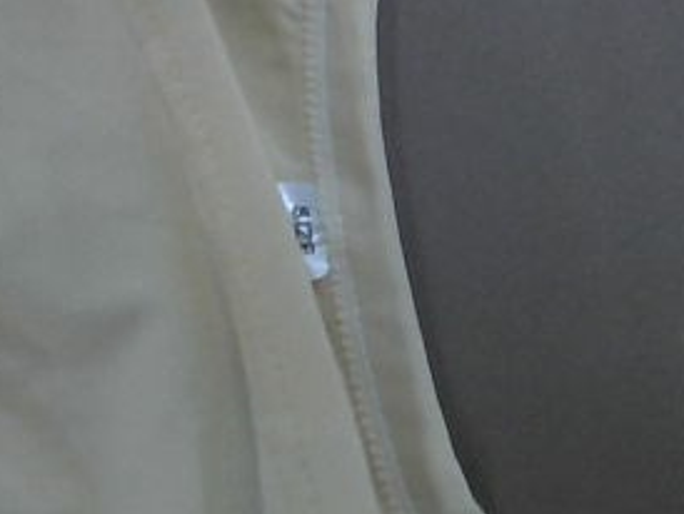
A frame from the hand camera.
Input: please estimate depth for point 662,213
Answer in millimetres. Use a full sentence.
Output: From the lens, point 662,213 is about 240 mm away.
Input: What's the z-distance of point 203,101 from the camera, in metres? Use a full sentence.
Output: From the lens, point 203,101 is about 0.23 m away.
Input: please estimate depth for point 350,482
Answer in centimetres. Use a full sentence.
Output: The estimated depth of point 350,482 from the camera is 23 cm.
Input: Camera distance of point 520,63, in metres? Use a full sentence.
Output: From the lens, point 520,63 is about 0.25 m away.
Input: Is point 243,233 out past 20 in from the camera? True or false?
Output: False
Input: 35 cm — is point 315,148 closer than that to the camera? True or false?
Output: True
